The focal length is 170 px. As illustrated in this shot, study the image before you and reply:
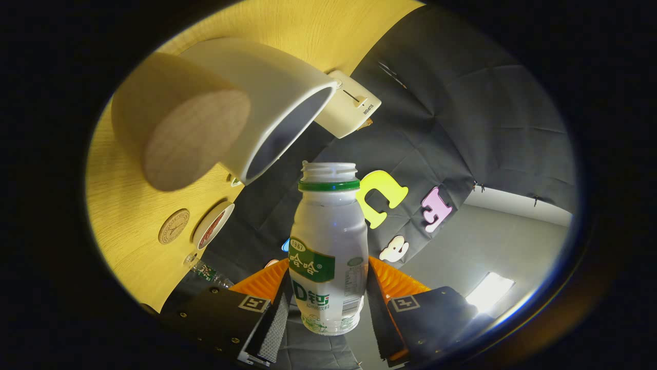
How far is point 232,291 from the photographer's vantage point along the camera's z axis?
6.6 centimetres

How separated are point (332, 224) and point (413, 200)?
0.977m

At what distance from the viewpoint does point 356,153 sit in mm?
813

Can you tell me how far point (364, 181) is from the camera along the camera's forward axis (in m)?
0.854

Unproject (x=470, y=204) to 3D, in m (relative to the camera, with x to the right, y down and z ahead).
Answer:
(1.424, 0.153, 1.283)

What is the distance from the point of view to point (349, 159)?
814mm

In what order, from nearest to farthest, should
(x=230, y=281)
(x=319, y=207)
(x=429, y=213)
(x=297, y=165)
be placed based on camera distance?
(x=319, y=207)
(x=230, y=281)
(x=297, y=165)
(x=429, y=213)

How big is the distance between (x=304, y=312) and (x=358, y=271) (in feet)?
0.239

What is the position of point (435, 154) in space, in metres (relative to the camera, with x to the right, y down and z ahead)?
(0.636, -0.264, 0.876)

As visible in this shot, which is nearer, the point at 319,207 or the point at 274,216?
the point at 319,207

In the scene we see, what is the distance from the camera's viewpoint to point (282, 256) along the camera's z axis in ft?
2.860

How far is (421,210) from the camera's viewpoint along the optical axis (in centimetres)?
96.5

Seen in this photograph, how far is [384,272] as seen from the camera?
10.6 centimetres

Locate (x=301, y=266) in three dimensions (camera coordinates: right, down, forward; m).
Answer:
(-0.019, 0.055, 0.096)

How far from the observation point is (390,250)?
101.0 cm

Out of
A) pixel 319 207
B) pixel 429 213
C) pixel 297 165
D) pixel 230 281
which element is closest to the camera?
pixel 319 207

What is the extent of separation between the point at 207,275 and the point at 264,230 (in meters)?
0.462

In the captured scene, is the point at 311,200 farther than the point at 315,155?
No

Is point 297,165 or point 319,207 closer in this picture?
point 319,207

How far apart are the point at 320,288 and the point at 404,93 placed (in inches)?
41.98

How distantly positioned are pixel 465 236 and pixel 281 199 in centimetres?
159.2

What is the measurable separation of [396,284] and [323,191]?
8.5 centimetres

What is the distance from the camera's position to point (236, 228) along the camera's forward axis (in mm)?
778
